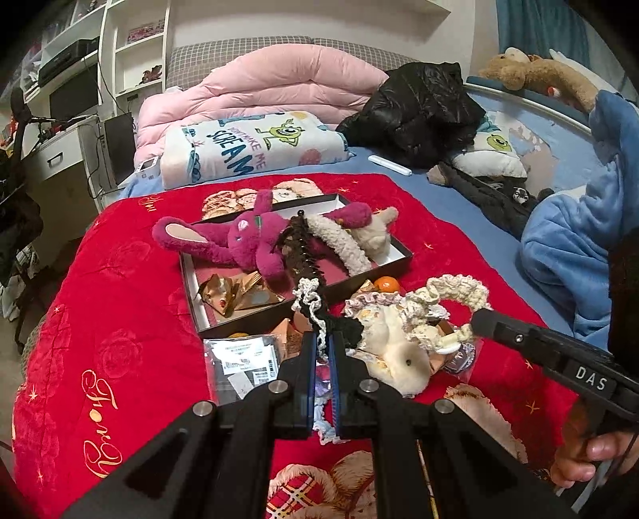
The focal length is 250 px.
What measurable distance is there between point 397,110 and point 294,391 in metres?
0.92

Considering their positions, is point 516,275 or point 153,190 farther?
point 153,190

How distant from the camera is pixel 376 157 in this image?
82.5cm

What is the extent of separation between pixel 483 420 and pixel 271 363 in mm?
239

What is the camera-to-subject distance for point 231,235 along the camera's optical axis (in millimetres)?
323

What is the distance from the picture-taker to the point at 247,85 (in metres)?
0.77

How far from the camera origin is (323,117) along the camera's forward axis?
3.045 feet

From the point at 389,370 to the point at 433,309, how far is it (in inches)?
4.51

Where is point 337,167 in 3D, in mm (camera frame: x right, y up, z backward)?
(54, 333, -712)

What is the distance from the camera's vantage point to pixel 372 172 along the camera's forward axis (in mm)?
732

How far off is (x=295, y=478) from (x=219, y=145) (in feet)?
2.45

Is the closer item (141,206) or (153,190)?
(141,206)

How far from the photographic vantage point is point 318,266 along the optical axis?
0.913ft

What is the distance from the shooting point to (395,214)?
1.224 feet

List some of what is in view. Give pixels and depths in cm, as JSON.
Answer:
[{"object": "red blanket", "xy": [112, 311], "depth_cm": 25.2}, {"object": "fuzzy cream headband", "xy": [340, 244], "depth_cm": 32.5}, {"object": "magenta plush rabbit", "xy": [247, 238], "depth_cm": 31.0}, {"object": "sorting tray", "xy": [403, 255], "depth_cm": 37.1}]

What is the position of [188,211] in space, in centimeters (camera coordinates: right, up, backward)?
(-27.9, 13.2, -45.2)

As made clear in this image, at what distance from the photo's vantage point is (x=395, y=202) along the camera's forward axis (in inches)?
21.42
